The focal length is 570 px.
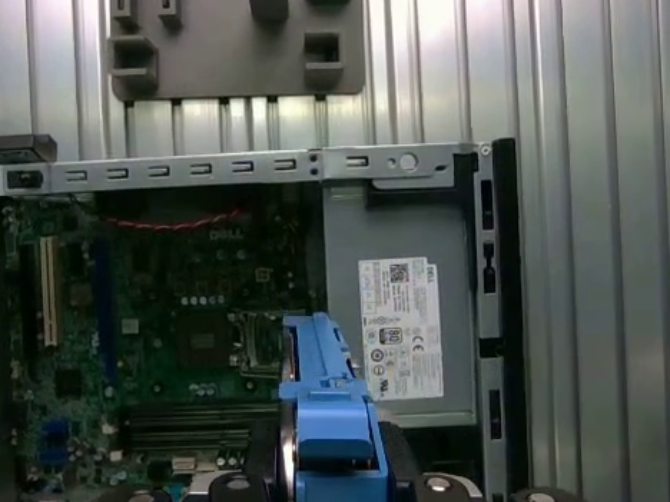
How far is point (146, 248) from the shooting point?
441 millimetres

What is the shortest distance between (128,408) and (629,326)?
1.353 feet

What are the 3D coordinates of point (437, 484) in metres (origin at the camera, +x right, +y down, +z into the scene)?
(0.020, 0.046, 0.117)

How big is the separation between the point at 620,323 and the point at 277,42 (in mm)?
363

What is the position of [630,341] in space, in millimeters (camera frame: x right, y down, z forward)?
(241, 73, 485)

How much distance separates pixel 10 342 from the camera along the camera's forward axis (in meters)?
0.44

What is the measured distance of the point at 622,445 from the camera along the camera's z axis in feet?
1.60

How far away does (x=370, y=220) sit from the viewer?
31.0cm

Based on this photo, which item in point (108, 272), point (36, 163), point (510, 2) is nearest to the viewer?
point (36, 163)

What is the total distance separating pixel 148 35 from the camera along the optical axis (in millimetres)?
439

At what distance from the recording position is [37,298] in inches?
17.08

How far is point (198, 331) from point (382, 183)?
224 mm

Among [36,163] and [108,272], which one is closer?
[36,163]

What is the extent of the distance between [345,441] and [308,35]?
13.91 inches

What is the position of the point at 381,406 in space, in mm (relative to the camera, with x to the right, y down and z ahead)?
(25, 85, 315)

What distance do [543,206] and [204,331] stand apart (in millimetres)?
293

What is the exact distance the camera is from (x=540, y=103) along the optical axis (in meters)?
0.47

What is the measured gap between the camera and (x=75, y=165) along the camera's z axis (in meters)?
0.28

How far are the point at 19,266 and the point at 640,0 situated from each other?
0.55 metres

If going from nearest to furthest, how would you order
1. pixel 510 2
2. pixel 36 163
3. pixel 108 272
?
pixel 36 163, pixel 108 272, pixel 510 2

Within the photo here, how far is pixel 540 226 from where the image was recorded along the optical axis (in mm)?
476

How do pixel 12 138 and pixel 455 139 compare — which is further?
pixel 455 139
